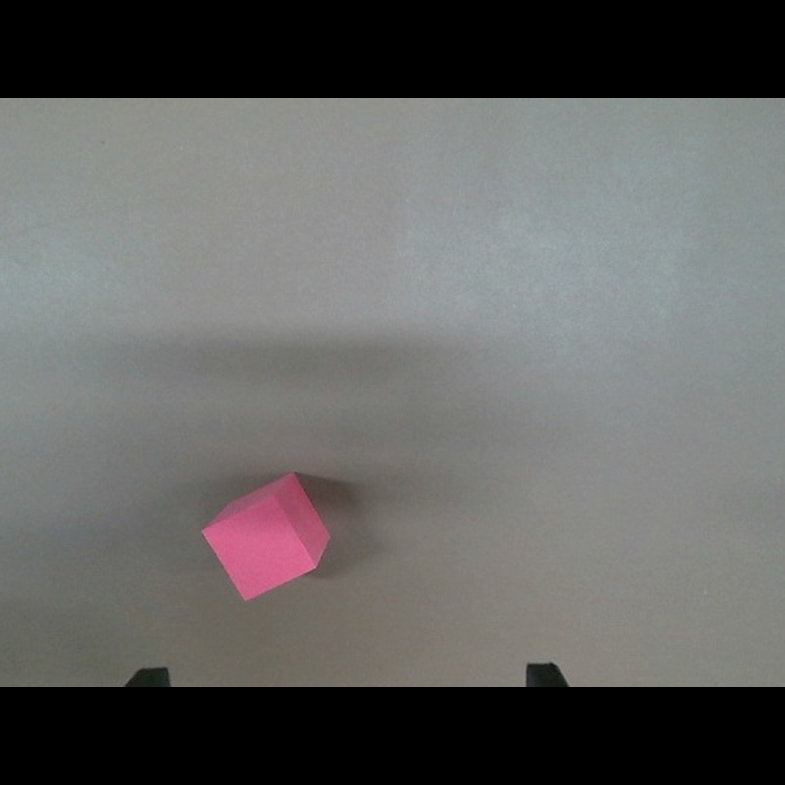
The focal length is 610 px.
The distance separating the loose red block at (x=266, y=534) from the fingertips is 26 cm.
